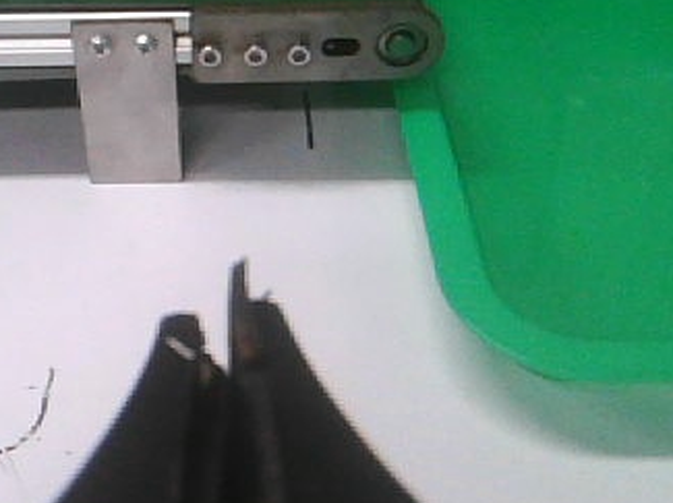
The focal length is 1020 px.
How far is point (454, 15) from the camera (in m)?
0.457
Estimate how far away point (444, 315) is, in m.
0.311
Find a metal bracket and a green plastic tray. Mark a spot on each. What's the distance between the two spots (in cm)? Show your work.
Metal bracket: pixel (121, 58), depth: about 33.4 cm
Green plastic tray: pixel (640, 123), depth: about 38.4 cm
Difference in the image plane: about 19.2 cm
Depth difference = 38.4 - 33.4 = 5.0 cm
Total distance = sqrt(difference in the image plane^2 + depth difference^2) = sqrt(19.2^2 + 5.0^2) = 19.8 cm
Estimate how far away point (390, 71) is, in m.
0.334
